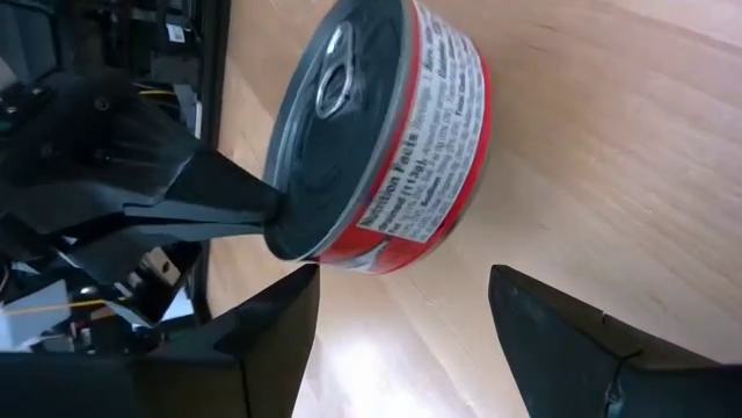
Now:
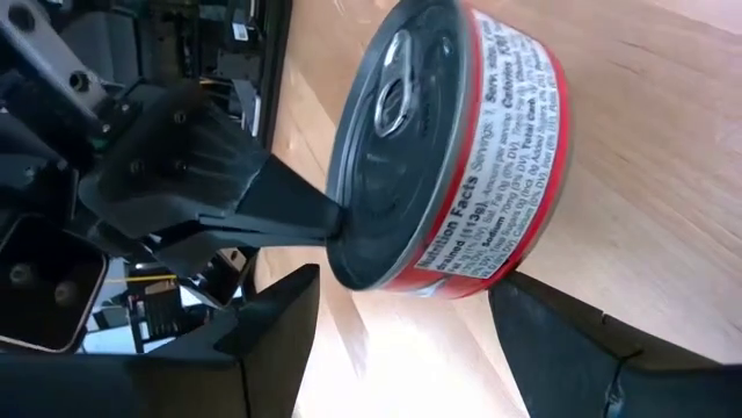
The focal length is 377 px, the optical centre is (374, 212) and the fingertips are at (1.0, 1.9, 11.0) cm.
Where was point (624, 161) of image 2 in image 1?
[545, 142]
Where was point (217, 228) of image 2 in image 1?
[144, 220]
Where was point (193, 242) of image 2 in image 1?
[115, 240]
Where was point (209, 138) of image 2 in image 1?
[134, 127]
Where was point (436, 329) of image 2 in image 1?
[395, 346]
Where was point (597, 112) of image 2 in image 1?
[518, 95]
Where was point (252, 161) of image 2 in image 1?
[182, 150]
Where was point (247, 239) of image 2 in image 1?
[179, 232]
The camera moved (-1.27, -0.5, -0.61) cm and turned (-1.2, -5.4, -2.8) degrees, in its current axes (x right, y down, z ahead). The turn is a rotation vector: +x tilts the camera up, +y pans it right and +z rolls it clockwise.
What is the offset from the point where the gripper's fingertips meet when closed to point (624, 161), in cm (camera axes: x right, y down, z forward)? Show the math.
In image 1: (545, 142)
Lens distortion: small
Without the rotation = (545, 142) rotated by (1.2, 5.4, 2.8) degrees = (594, 140)
Shift in x = 594 - 624 = -30 px
Pixels from centre = 594 - 374 = 220 px
Depth = (focal length * move right - pixels from centre * move ahead) / shift = (377 * (-1.27) - 220 * (-0.61)) / (-30) = (-478.79 - (-134.2)) / (-30) = -344.59 / (-30) = 11.5 cm
Right of the camera = (x - centre x) * depth / focal length = (624 - 374) * 11.5 / 377 = 7.6 cm
Down from the camera = (y - centre y) * depth / focal length = (161 - 212) * 11.5 / 377 = -1.6 cm
Offset = (right, down, depth) - fingertips = (7.6, -1.6, 11.5) - (1.0, 1.9, 11.0) = (6.6, -3.5, 0.5) cm
If I closed now, would that point be between the fingertips? no
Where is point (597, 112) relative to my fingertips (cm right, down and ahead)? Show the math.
In image 1: (518, 95)
Lens distortion: small, but there's too little parallax to triangulate reliably
Depth by eye ~ 11.9 cm
Right of the camera = (x - centre x) * depth / focal length = (597 - 374) * 11.9 / 377 = 7.0 cm
Down from the camera = (y - centre y) * depth / focal length = (112 - 212) * 11.9 / 377 = -3.2 cm
Offset = (right, down, depth) - fingertips = (7.0, -3.2, 11.9) - (1.0, 1.9, 11.0) = (6.0, -5.1, 0.9) cm
If I closed now, would that point be between the fingertips? no
